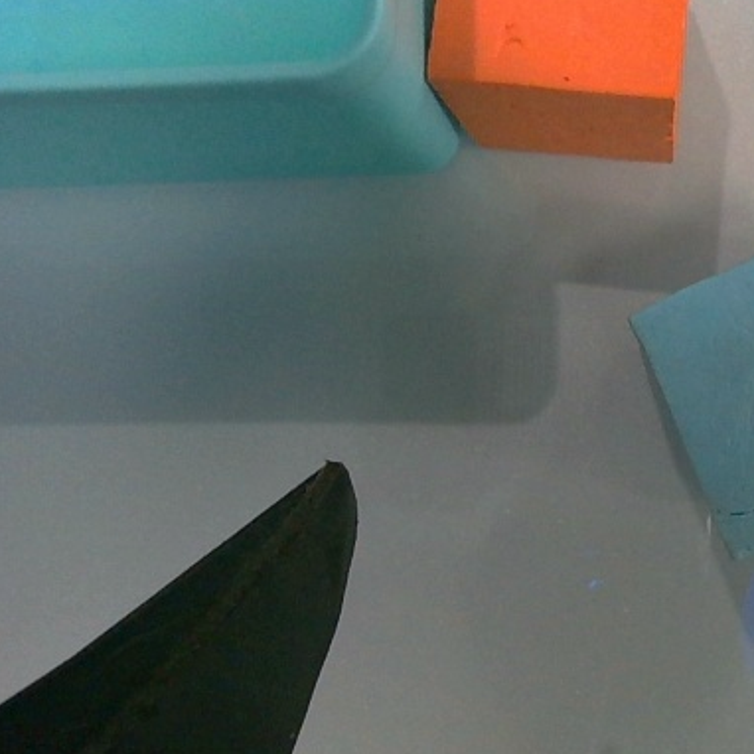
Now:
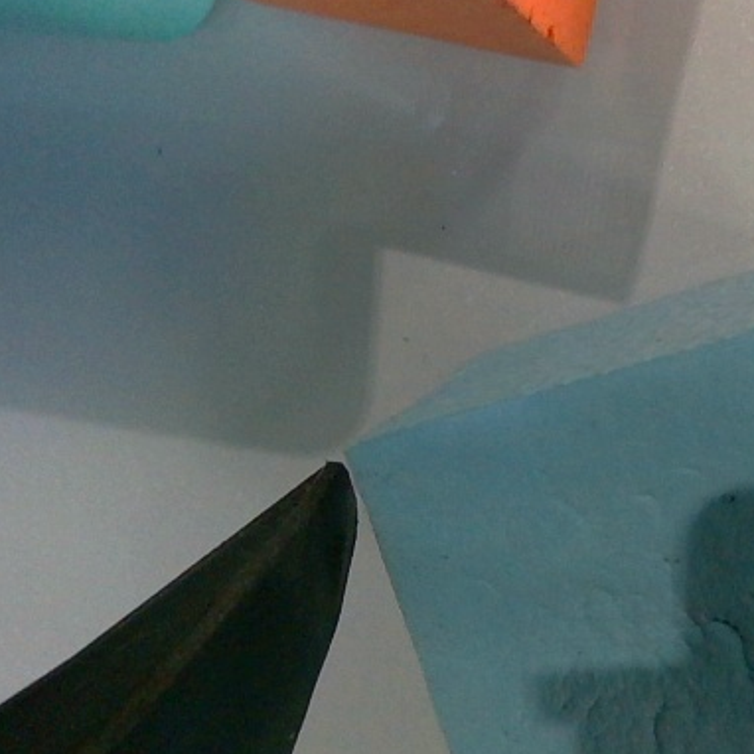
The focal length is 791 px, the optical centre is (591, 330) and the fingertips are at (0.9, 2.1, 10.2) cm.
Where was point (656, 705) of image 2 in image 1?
out of view
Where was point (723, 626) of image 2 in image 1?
out of view
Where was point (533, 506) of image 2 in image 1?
[725, 329]
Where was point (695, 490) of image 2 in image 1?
out of view
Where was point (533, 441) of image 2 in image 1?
[721, 298]
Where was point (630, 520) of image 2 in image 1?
out of view
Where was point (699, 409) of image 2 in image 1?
out of view
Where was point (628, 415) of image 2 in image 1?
out of view
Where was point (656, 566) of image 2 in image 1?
out of view
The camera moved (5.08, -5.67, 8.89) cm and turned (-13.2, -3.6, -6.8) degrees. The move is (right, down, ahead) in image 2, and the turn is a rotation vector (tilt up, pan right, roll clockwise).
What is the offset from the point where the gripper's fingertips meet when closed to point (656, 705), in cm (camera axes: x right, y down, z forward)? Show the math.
Same point in image 1: out of view, so can't triangulate
Depth ≈ 8.9 cm
Right of the camera = (x - centre x) * depth / focal length = (656 - 591) * 8.9 / 791 = 0.7 cm
Down from the camera = (y - centre y) * depth / focal length = (705 - 330) * 8.9 / 791 = 4.2 cm
Offset = (right, down, depth) - fingertips = (0.7, 4.2, 8.9) - (0.9, 2.1, 10.2) = (-0.2, 2.1, -1.3) cm
Would closing now pinch that exact spot? maybe
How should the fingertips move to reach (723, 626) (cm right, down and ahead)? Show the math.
Same point in image 1: out of view, so can't triangulate
Depth ≈ 8.7 cm
Right of the camera = (x - centre x) * depth / focal length = (723 - 591) * 8.7 / 791 = 1.5 cm
Down from the camera = (y - centre y) * depth / focal length = (626 - 330) * 8.7 / 791 = 3.3 cm
Offset = (right, down, depth) - fingertips = (1.5, 3.3, 8.7) - (0.9, 2.1, 10.2) = (0.6, 1.2, -1.5) cm
Would closing now pinch that exact spot? yes
